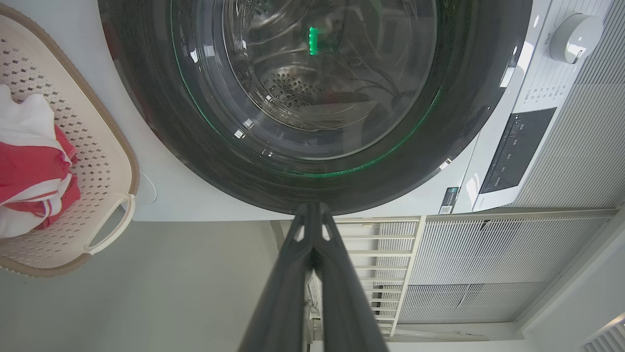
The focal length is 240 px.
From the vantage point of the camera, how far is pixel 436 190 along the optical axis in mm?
417

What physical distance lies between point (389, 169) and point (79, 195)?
0.479 meters

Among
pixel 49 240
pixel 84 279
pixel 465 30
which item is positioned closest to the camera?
pixel 465 30

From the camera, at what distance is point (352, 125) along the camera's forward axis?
37.3 centimetres

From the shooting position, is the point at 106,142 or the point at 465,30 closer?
the point at 465,30

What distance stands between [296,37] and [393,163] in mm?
224

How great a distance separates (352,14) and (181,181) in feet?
1.234

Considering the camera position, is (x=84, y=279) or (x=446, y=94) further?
(x=84, y=279)

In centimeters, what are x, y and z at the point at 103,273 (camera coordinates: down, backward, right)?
(21.3, -48.2, -43.6)

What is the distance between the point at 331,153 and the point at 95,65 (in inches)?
14.10

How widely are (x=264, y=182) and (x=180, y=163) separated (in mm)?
151

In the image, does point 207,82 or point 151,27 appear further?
point 207,82

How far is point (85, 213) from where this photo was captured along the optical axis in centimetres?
34.7

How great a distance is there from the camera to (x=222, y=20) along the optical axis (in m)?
0.308

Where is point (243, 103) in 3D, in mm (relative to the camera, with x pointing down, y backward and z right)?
(-104, -370, -107)

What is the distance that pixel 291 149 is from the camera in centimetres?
39.2

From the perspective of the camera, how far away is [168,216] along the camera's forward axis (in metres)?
0.472

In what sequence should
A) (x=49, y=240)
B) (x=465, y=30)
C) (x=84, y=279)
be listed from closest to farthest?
(x=465, y=30) → (x=49, y=240) → (x=84, y=279)

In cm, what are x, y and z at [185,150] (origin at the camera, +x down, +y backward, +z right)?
(-2.9, -34.2, -18.2)

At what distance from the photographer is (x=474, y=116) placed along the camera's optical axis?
0.284 metres

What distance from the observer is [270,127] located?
1.276 ft

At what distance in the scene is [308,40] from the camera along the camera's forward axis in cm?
32.9

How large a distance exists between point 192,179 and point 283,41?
0.895 feet
